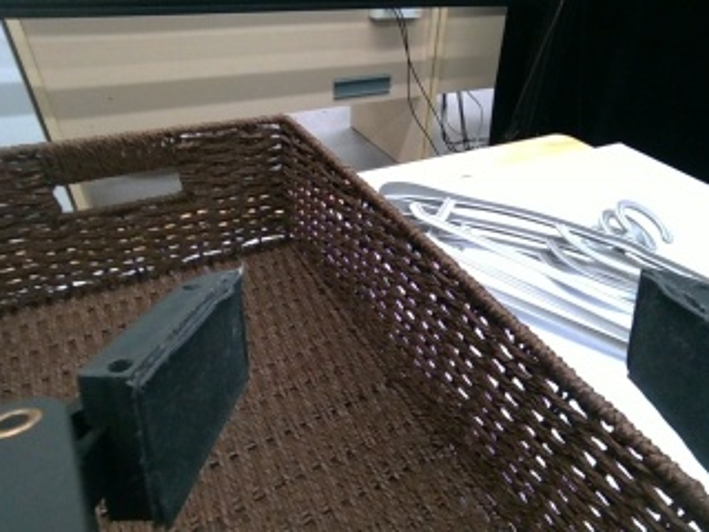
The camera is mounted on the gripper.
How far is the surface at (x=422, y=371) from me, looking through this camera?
27.4 cm
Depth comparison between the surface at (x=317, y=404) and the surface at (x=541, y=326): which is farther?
the surface at (x=541, y=326)
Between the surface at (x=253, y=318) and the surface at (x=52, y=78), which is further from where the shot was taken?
the surface at (x=52, y=78)
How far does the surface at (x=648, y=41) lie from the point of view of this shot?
111.1 cm
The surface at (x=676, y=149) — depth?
111.5 cm
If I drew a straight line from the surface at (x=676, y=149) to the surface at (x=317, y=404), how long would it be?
121.1 cm
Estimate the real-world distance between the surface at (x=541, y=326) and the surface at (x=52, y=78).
131.0 cm
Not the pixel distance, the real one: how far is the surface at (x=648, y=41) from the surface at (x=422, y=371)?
123.5 cm
